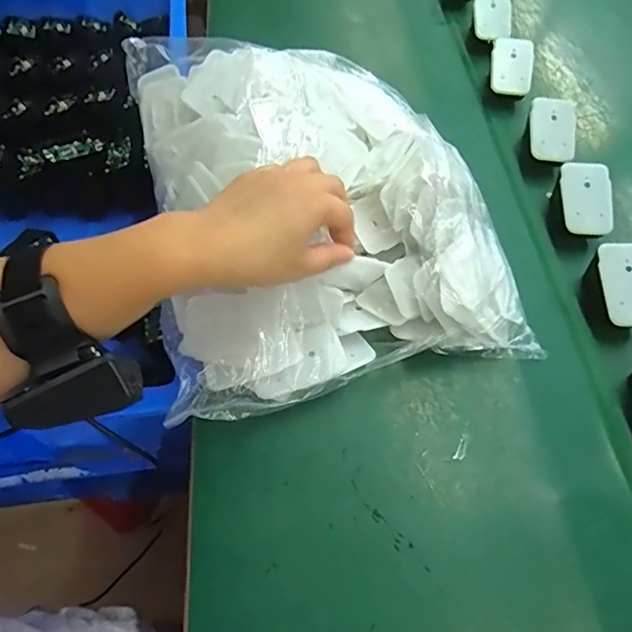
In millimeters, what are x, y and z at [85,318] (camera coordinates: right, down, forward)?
(-123, 1, 273)

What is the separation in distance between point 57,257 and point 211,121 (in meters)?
0.185

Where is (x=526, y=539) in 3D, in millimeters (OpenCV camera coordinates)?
(137, 146, 333)

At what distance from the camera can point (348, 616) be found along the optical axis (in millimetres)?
325

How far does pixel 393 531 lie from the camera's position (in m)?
0.337

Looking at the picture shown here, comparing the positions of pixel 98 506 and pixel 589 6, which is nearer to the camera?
pixel 98 506

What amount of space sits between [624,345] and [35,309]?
0.436 m

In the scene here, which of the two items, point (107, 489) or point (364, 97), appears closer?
point (364, 97)

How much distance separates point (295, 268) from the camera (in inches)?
12.44

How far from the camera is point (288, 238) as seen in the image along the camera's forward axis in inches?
11.72

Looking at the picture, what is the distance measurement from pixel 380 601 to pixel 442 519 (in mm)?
65

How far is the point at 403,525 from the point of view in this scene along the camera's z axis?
0.339 meters

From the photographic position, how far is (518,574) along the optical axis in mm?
321

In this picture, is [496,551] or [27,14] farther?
[27,14]

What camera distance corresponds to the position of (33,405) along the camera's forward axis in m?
0.287

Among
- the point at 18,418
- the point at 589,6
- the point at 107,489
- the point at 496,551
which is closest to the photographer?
the point at 18,418

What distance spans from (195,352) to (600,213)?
36.7 cm

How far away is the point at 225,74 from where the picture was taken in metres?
0.429

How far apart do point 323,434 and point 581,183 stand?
12.68 inches

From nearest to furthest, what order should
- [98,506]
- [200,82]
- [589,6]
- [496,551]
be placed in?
[496,551]
[200,82]
[98,506]
[589,6]

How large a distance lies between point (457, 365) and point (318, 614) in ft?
0.655

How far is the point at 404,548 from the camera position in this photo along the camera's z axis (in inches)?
13.08

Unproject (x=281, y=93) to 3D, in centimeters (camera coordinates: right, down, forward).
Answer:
(-2.8, -18.1, 41.7)
